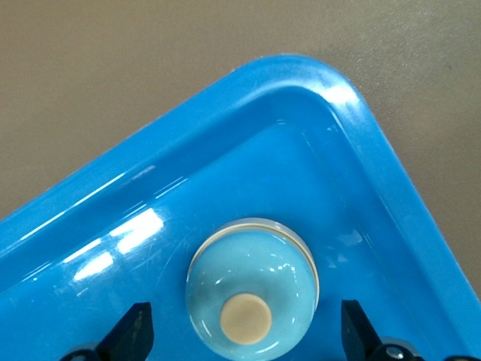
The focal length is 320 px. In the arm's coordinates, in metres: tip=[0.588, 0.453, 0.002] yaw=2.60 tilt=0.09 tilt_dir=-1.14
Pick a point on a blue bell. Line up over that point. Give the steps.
Blue bell: pixel (252, 289)
Where the gripper would land: (246, 307)
Error right in the image ≈ 0.006 m
Error up in the image ≈ 0.022 m
Image right, in the arm's axes = (cos(yaw), sin(yaw)) = (cos(2.60), sin(2.60)) = (-0.857, 0.516)
Image up, in the arm's axes = (-sin(yaw), cos(yaw)) = (-0.516, -0.857)
Move = error right · image right + error up · image up = 0.006 · (-0.857, 0.516) + 0.022 · (-0.516, -0.857) = (-0.016, -0.016) m
Goal = tip + move = (0.588, 0.453) + (-0.016, -0.016) = (0.572, 0.437) m
Length of the move = √((-0.016)² + (-0.016)²) = 0.023 m
Lined up to begin with (within 0.02 m)? 0.023 ≥ 0.02, so no
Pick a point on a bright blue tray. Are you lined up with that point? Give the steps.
Bright blue tray: pixel (378, 159)
Where the gripper would land: (246, 307)
Error right in the image ≈ 0.057 m
Error up in the image ≈ 0.074 m
Image right, in the arm's axes = (cos(yaw), sin(yaw)) = (cos(2.60), sin(2.60)) = (-0.857, 0.516)
Image up, in the arm's axes = (-sin(yaw), cos(yaw)) = (-0.516, -0.857)
Move = error right · image right + error up · image up = 0.057 · (-0.857, 0.516) + 0.074 · (-0.516, -0.857) = (-0.087, -0.034) m
Goal = tip + move = (0.588, 0.453) + (-0.087, -0.034) = (0.501, 0.419) m
Length of the move = √((-0.087)² + (-0.034)²) = 0.093 m
Lined up (within 0.02 m)? 0.093 ≥ 0.02, so no
